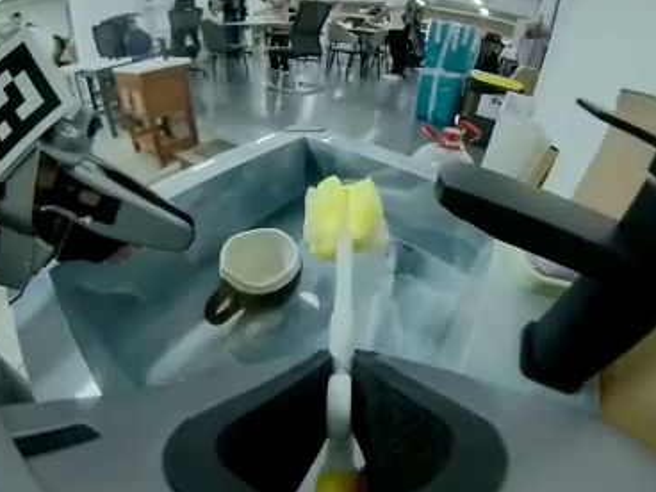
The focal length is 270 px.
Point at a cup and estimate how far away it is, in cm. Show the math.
Pixel: (261, 262)
Endpoints: (236, 236), (260, 309)
Size in the image = √((260 - 236)² + (309 - 236)²) = 77 px
Real size ≈ 9.3 cm
Depth = focal length × real size / size in the image = 270 × 9.3 / 77 = 32.6 cm
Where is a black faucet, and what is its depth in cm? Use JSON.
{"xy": [557, 230], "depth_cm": 10.6}
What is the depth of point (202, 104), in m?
2.683
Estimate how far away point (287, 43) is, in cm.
278.0
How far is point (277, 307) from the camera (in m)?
0.329
